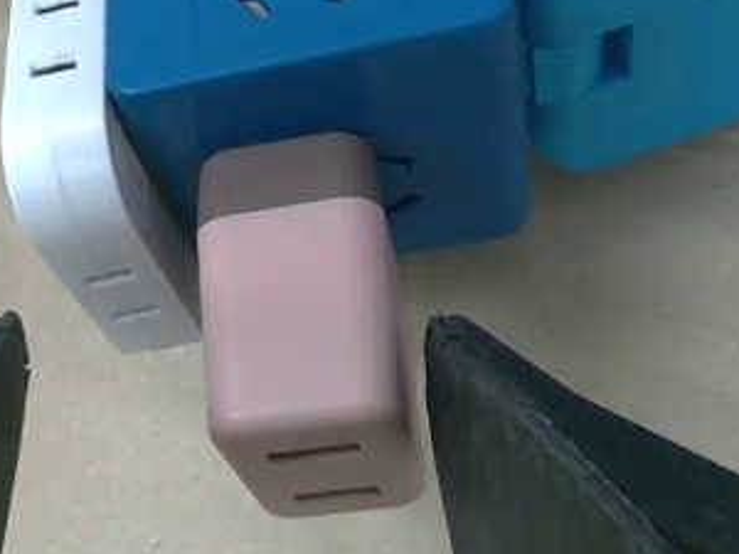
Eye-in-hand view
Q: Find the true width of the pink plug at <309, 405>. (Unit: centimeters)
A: Around 2.6 cm across.
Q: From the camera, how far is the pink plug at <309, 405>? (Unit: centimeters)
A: 13.4 cm from the camera.
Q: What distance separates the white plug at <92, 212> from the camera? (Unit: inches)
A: It's about 6.1 in away.
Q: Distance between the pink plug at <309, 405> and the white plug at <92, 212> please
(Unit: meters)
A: Somewhere around 0.043 m.
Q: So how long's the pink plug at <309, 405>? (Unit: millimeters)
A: 54 mm.
